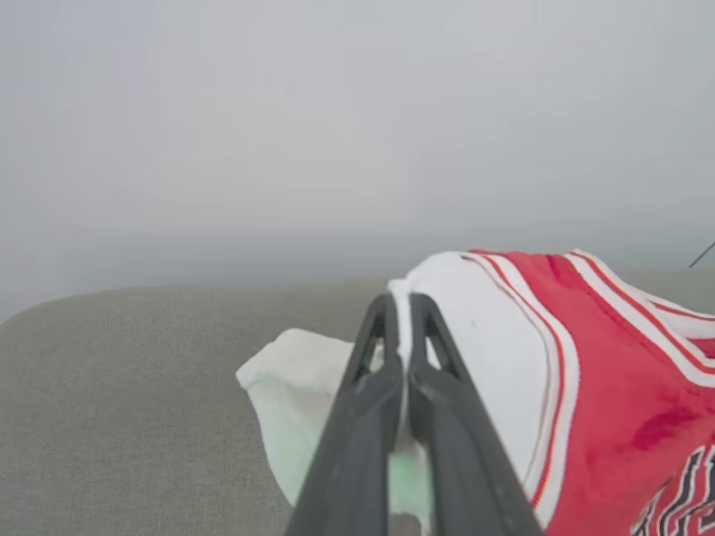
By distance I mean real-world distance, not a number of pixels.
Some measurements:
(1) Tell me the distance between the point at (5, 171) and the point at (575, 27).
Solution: 59.8 cm.
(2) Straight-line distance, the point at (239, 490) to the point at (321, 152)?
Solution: 33.4 cm.
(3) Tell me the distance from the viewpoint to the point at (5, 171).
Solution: 52.3 cm.
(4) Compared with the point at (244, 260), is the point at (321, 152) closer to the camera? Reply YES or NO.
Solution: YES.
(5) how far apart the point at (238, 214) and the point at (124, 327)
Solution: 18.4 cm.
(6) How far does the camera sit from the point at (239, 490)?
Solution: 39.9 cm.
